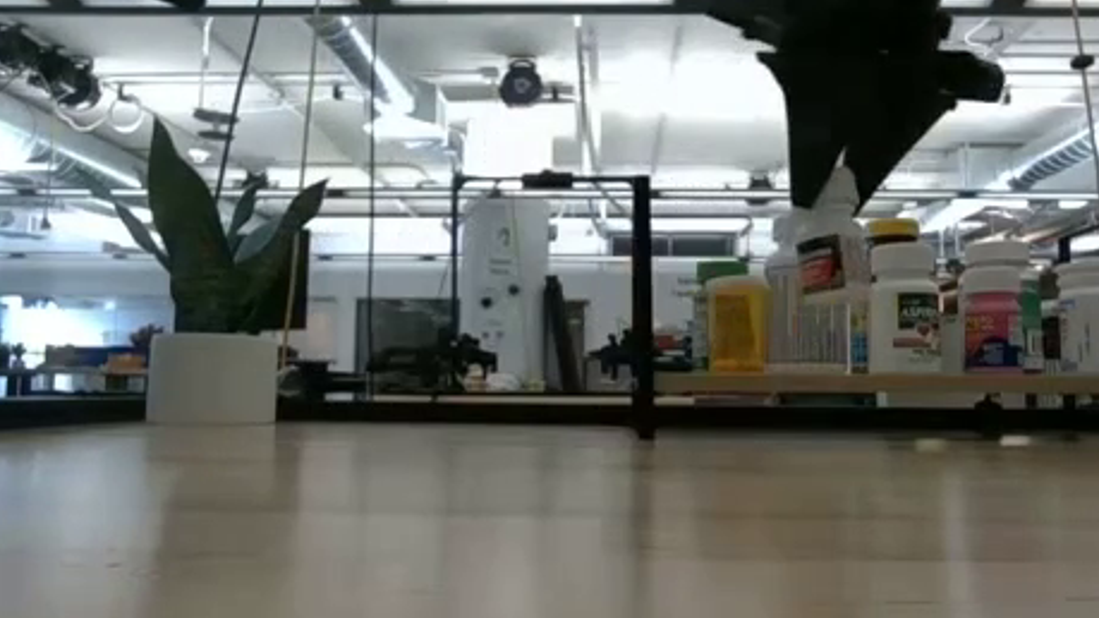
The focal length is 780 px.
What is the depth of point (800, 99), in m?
0.39
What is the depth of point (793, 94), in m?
0.39
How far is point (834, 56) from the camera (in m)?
0.35
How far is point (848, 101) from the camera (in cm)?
36.5
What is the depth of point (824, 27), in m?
0.33
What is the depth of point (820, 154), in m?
0.38
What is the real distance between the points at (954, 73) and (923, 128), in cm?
5.9
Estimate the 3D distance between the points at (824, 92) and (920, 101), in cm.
5.6
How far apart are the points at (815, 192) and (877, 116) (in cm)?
6.3
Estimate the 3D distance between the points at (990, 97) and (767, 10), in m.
0.17
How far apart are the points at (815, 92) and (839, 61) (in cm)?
3.6
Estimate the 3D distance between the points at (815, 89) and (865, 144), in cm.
5.3
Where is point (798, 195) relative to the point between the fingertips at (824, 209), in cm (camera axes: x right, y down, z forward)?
-1.7, -0.6, -1.3
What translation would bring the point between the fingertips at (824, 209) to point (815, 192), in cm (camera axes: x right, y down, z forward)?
-1.1, -0.6, -2.0
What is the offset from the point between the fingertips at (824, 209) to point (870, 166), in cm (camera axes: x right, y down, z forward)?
2.4, -2.3, -0.1
